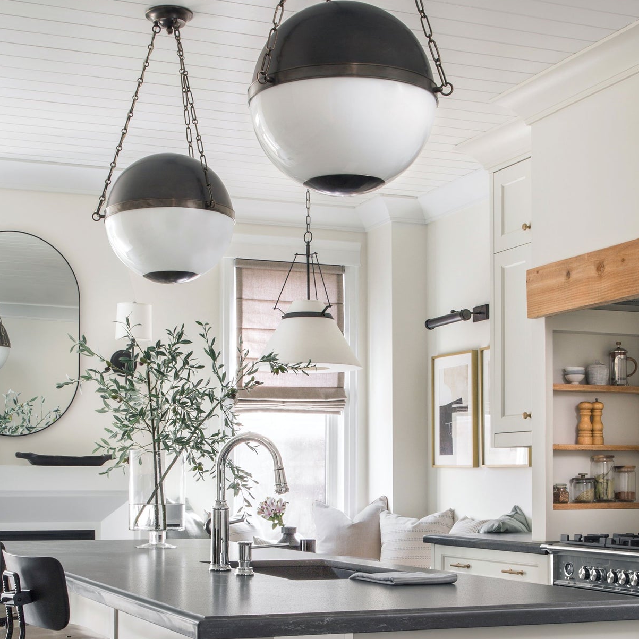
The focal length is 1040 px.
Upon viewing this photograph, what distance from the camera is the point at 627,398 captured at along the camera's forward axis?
4.59 metres

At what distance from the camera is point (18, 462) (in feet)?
18.8

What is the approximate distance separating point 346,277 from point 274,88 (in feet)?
16.1

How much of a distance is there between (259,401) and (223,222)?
3351mm

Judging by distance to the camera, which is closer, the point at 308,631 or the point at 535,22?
the point at 308,631

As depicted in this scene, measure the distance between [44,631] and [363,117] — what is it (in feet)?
7.62

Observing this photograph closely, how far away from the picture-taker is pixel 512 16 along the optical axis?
152 inches

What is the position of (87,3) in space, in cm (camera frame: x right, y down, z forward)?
(-81, -110, 375)

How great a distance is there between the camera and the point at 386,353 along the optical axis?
21.9 feet

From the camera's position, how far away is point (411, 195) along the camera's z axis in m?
6.52

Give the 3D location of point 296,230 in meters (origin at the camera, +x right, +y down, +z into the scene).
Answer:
(-0.15, -0.57, 6.85)

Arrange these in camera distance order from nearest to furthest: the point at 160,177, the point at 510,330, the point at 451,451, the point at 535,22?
1. the point at 160,177
2. the point at 535,22
3. the point at 510,330
4. the point at 451,451

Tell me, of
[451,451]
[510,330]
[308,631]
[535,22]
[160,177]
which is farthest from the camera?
[451,451]

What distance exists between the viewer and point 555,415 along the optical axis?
14.8 feet

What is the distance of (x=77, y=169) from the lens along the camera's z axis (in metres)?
5.87

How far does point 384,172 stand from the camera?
83.8 inches

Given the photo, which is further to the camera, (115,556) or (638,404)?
(638,404)

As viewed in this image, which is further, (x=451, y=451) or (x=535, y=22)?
(x=451, y=451)

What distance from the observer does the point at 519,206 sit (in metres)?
5.04

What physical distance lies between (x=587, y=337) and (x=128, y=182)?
7.50 ft

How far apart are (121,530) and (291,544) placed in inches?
39.2

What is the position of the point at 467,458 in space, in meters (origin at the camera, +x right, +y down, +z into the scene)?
(0.86, 0.81, 6.03)

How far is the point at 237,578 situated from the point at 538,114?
108 inches
